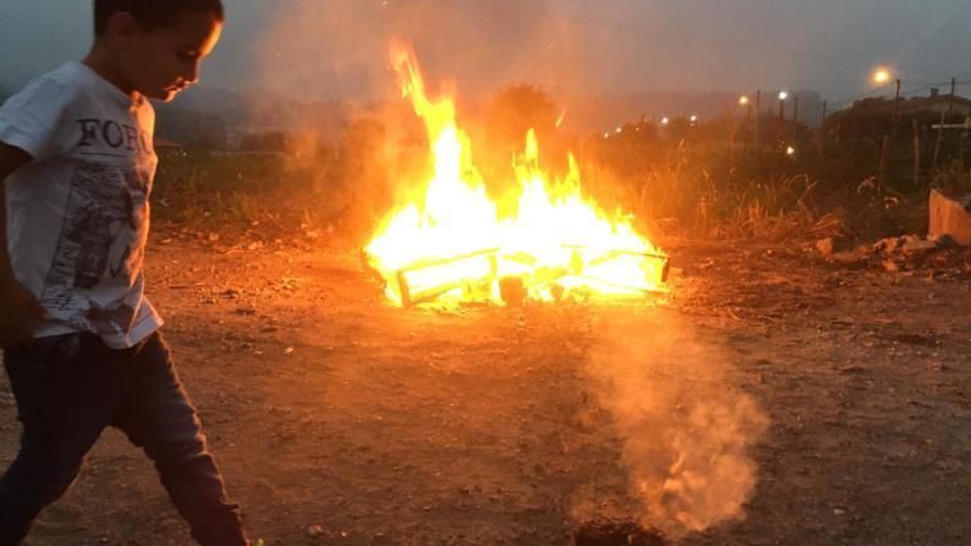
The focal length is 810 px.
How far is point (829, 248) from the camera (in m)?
7.424
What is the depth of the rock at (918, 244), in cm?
717.6
